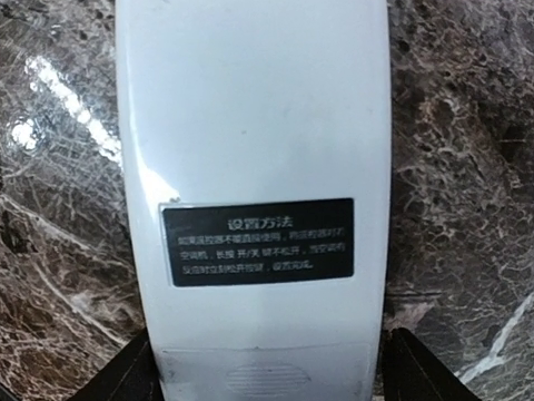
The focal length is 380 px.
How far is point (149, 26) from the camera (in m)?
0.065
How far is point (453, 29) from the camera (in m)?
0.084
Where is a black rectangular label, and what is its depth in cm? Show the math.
Position in the image: (299, 241)
Edges: (168, 247), (353, 238)
Size in the image = √((353 − 168)² + (247 − 238)²) = 185 px
Actual size ≈ 3.6 cm
Depth = focal length × actual size / size in the image = 380 × 3.6 / 185 = 7.4 cm
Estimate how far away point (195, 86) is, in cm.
6.7
